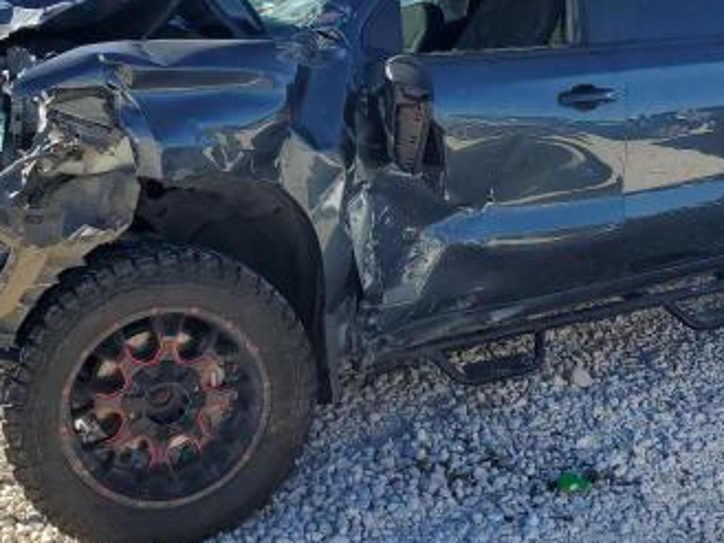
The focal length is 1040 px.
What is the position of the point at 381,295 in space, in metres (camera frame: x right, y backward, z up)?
(0.06, -3.33, -0.08)

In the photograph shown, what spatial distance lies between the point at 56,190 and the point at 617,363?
2650 mm

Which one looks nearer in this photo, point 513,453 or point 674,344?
point 513,453

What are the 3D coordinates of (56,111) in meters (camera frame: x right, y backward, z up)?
(-0.79, -2.71, 0.42)

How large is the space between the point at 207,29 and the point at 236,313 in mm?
890

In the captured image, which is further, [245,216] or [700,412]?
[700,412]

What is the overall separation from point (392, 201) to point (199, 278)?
0.67 meters

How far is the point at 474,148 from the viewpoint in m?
3.36

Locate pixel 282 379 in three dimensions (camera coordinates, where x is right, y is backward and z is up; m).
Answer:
(-0.24, -3.16, -0.32)

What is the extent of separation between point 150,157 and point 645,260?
2.07 m

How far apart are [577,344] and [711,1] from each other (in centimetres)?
161

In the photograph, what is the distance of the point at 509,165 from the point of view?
3447mm

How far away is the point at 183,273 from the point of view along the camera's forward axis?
2964 millimetres

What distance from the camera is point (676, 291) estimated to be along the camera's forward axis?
13.8 ft

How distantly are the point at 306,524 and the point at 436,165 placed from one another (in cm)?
121

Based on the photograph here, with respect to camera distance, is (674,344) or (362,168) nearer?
(362,168)

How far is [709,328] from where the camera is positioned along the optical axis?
4.21 m

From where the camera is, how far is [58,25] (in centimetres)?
307

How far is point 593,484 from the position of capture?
3568 millimetres

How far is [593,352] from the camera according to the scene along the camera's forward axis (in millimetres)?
4593

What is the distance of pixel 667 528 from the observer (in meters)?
3.30

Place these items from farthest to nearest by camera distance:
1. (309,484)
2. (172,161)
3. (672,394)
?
(672,394) > (309,484) > (172,161)

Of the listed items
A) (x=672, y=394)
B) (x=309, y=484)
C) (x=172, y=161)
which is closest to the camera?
(x=172, y=161)
